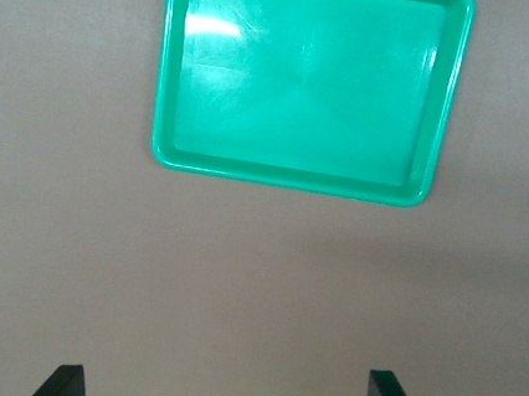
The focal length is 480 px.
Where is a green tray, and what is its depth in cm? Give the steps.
Position in the image: (309, 75)
Opposite edges: (160, 51), (452, 98)
Apparent size = sqrt((452 - 160)**2 + (98 - 51)**2) = 296 px
Real size ~ 33.6 cm
Depth = focal length * real size / apparent size = 480 * 33.6 / 296 = 54.5 cm
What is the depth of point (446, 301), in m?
0.638
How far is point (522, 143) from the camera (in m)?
0.579
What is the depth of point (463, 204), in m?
0.602
